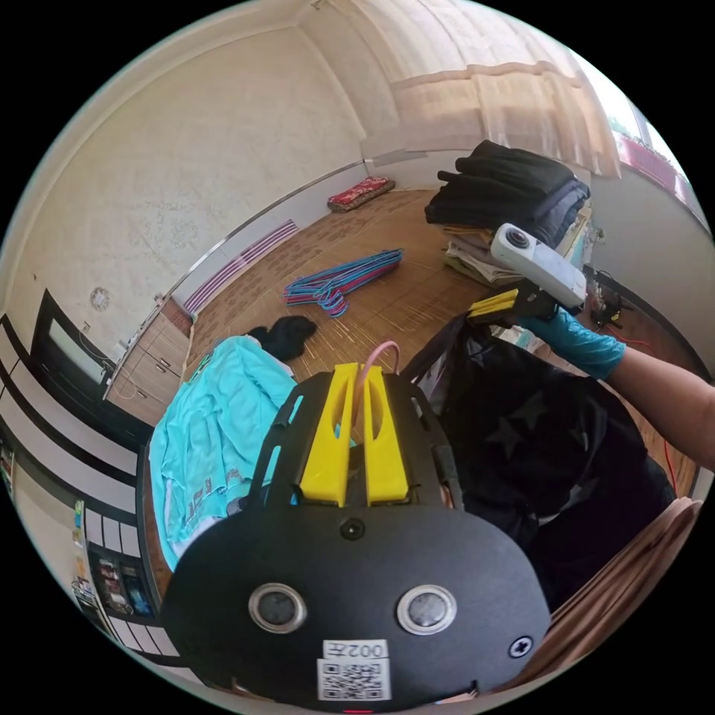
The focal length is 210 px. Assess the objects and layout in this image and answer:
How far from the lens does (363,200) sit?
1619 millimetres

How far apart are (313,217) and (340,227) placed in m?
0.751

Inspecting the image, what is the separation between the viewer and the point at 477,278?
1.765 ft

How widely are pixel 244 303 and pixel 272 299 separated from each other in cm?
34.9

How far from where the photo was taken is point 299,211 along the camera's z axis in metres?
1.763

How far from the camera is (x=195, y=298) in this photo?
1.655 metres

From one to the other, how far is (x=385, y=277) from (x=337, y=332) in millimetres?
288

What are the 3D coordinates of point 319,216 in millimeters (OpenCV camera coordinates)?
(-437, -1553, 1881)

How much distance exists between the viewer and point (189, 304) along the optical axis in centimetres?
164.9

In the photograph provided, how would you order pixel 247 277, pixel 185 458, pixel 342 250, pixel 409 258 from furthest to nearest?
pixel 247 277 → pixel 342 250 → pixel 409 258 → pixel 185 458

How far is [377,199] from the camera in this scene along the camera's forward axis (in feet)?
5.179

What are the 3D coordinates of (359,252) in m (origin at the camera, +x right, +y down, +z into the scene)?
(-0.006, -0.558, 0.969)

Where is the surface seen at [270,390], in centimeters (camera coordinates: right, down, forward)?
(-22.4, 6.7, 49.4)

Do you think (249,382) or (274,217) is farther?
(274,217)

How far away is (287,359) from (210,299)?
179.7 cm

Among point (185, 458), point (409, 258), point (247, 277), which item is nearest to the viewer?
point (185, 458)

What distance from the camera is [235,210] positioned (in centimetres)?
145.9

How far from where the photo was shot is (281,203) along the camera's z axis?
5.367 feet

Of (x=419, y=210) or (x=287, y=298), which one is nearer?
(x=287, y=298)

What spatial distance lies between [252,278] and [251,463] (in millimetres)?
1602

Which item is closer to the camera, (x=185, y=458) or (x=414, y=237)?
(x=185, y=458)

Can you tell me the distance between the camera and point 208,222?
1383 millimetres

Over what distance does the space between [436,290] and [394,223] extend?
0.757 metres
